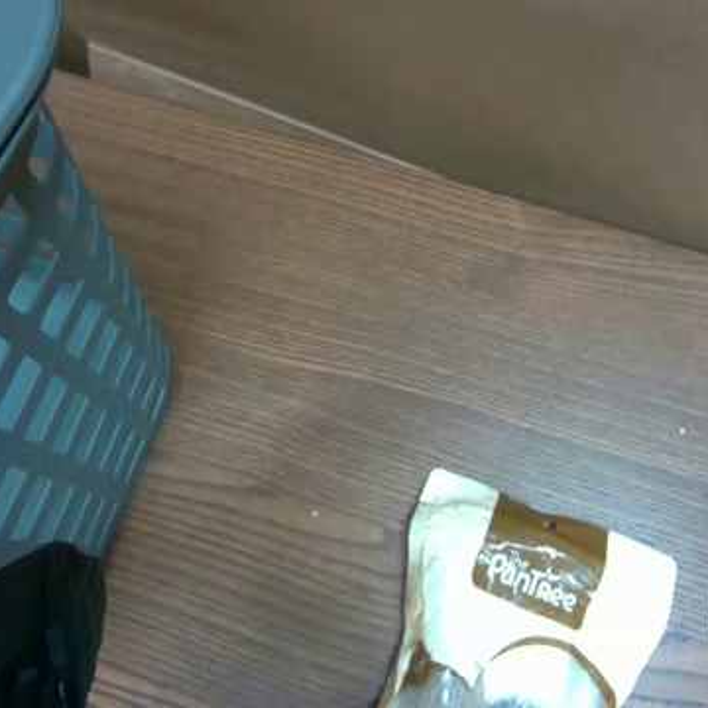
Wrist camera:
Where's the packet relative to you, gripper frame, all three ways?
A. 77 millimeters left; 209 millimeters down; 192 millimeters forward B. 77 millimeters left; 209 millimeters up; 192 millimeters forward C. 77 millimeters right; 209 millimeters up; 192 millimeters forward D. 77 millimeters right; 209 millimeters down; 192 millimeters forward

D.

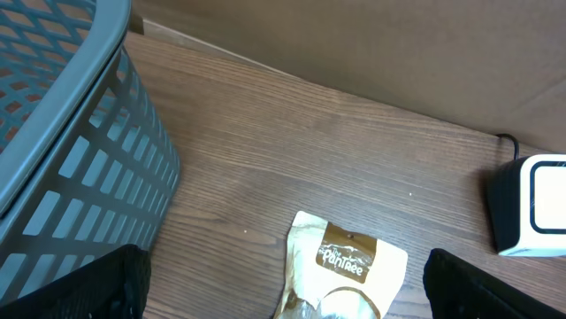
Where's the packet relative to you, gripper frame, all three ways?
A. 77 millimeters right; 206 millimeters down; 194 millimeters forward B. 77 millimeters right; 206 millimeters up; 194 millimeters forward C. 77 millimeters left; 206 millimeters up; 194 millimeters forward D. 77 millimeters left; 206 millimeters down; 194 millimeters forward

A.

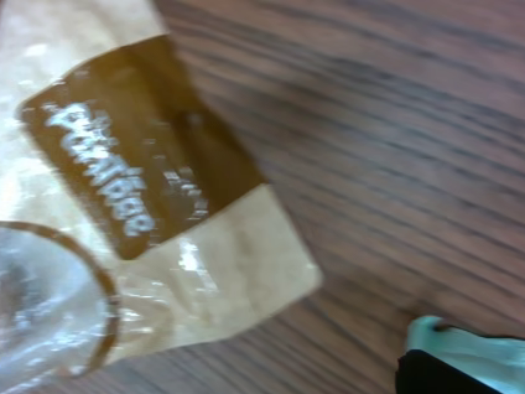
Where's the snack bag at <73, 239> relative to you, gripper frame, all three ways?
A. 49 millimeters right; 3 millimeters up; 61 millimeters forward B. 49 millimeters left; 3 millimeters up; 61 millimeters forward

B.

